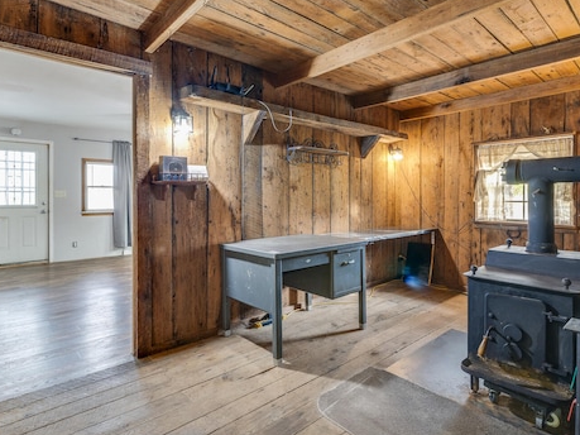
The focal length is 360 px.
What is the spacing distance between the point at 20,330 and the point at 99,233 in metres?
3.87

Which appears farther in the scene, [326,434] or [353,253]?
[353,253]

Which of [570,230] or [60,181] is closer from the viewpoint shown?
[570,230]

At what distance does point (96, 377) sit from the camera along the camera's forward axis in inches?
92.1

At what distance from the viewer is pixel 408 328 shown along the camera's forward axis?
10.4ft

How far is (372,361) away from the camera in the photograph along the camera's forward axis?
2.56 meters

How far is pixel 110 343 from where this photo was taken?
2873mm

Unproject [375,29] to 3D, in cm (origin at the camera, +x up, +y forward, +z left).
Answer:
(132, 245, -61)

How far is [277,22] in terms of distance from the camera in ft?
7.76

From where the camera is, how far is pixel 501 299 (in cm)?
205

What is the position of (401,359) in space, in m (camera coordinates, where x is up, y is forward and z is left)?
(-1.01, 2.58, -0.79)

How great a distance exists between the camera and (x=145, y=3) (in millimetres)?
2112

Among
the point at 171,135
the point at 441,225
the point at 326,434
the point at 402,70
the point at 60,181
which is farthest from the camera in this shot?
the point at 60,181

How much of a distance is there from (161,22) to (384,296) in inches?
136

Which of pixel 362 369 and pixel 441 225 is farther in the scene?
pixel 441 225

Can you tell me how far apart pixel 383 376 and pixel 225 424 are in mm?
1049

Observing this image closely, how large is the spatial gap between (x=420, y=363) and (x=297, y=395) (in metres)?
0.94

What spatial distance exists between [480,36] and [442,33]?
30 centimetres

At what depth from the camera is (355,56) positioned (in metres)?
2.61

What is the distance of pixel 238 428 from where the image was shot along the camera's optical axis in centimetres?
185

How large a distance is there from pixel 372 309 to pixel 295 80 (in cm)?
236

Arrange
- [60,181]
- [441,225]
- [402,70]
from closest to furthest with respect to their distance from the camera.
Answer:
[402,70], [441,225], [60,181]

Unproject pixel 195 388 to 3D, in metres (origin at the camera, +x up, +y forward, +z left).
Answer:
(-1.04, 2.21, 0.58)
